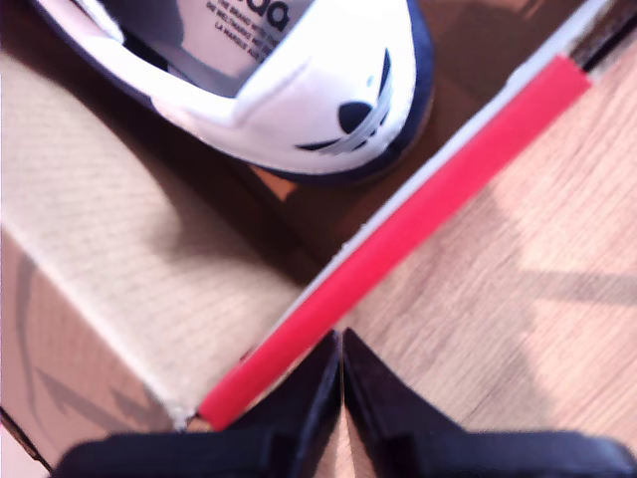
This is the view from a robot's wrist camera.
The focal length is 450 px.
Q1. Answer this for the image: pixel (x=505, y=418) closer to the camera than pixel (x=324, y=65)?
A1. no

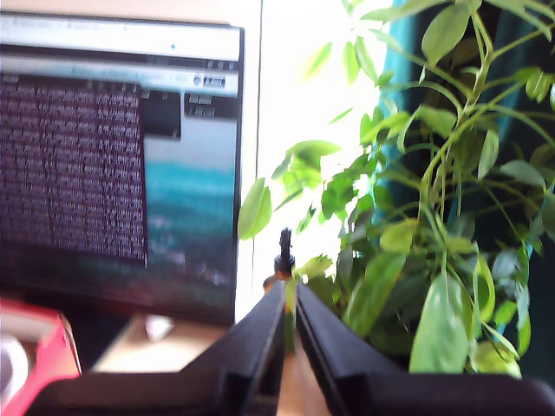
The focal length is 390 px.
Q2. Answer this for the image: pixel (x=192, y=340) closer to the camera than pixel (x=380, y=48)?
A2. no

